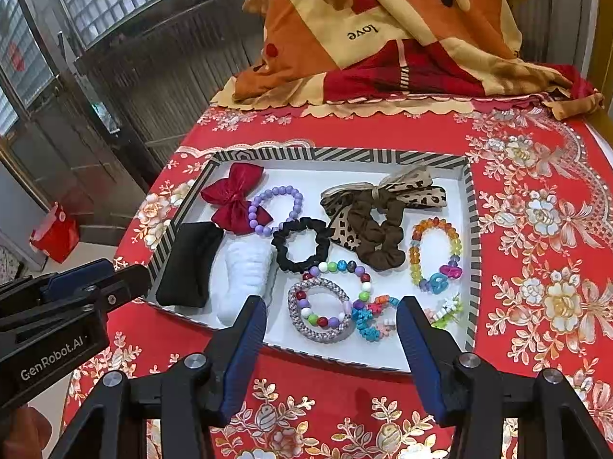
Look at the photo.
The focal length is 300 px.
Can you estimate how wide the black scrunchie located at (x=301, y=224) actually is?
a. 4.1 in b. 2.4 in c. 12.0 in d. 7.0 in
b.
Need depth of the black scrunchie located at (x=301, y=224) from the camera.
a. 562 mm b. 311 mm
b.
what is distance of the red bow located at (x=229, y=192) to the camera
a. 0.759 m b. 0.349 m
b.
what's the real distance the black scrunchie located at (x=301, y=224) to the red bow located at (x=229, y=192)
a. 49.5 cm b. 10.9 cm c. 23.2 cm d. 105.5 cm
b.
